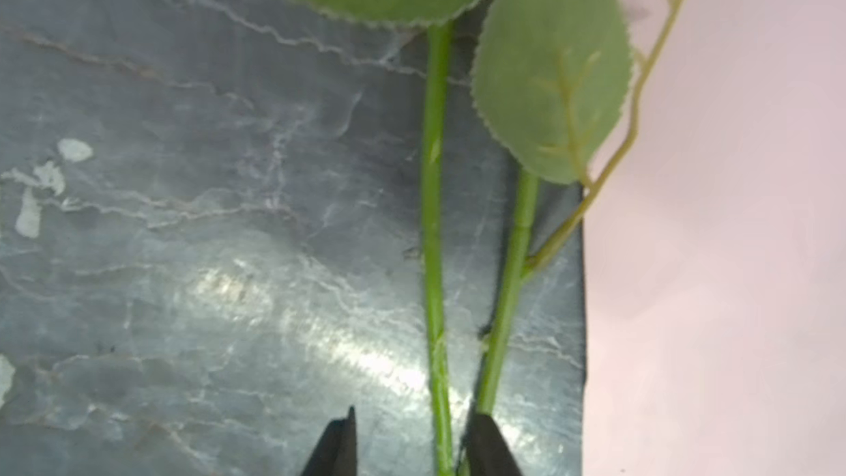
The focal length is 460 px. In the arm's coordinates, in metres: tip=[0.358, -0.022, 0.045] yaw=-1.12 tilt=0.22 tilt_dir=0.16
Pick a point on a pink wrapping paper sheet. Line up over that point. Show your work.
Pink wrapping paper sheet: pixel (819, 226)
Where the gripper would land: (388, 346)
Offset right in the picture ≈ 0.116 m
Offset up in the picture ≈ 0.031 m
Picture right, in the arm's axes = (cos(yaw), sin(yaw)) = (cos(-1.12), sin(-1.12)) = (0.436, -0.900)
Picture up, in the arm's axes = (-sin(yaw), cos(yaw)) = (0.900, 0.436)
Move = offset right · picture right + offset up · picture up = 0.116 · (0.436, -0.900) + 0.031 · (0.900, 0.436) = (0.078, -0.091) m
Target = tip + move = (0.358, -0.022) + (0.078, -0.091) = (0.436, -0.113) m
Length of the move = √(0.078² + (-0.091)²) = 0.120 m
Lined up already (within 0.02 m)? 0.120 ≥ 0.02, so no
